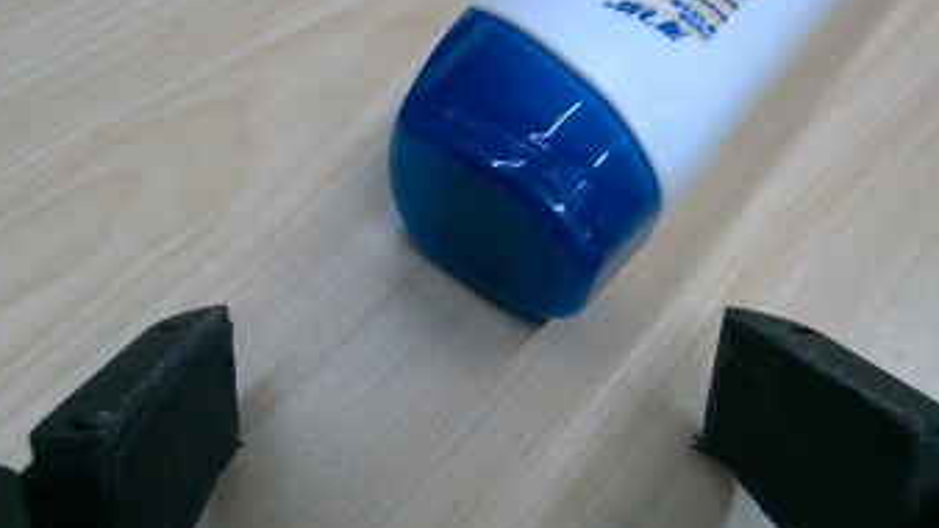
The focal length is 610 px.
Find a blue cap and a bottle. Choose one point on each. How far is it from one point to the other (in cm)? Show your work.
Blue cap: pixel (523, 182), depth: about 9.2 cm
Bottle: pixel (601, 70), depth: about 9.6 cm
Offset in the image plane: about 2.3 cm
Depth offset = 9.6 - 9.2 = 0.4 cm
Total distance = sqrt(offset in the image plane^2 + depth offset^2) = sqrt(2.3^2 + 0.4^2) = 2.3 cm
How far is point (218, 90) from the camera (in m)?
0.142
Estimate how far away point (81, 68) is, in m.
0.146
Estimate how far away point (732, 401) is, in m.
0.085
